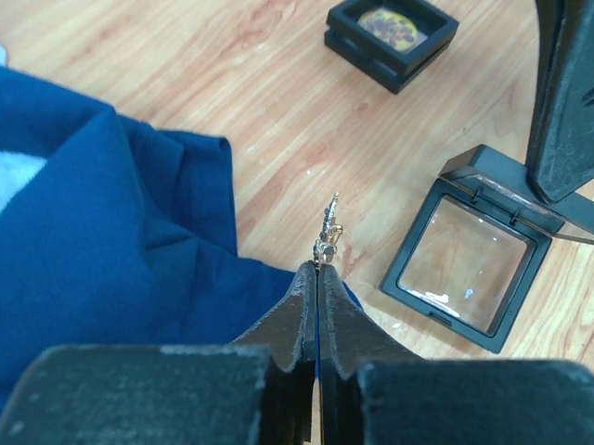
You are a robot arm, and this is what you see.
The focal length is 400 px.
Which of these is closer to the viewer: the brooch located at (328, 227) or the table located at (228, 74)?
brooch

Need depth of pixel (380, 177) from the camera. Measure in meters.
0.252

Find the depth of the garment located at (89, 232). Measure in meters.
0.136

Estimate the distance from the camera to the black square case located at (465, 263). Measure in meters.
0.229

Please verify whether the lens is less than 0.13 m from pixel (286, 336). Reply YES or NO.
YES

which one closer to camera, pixel (517, 115) or pixel (542, 330)?
pixel (542, 330)

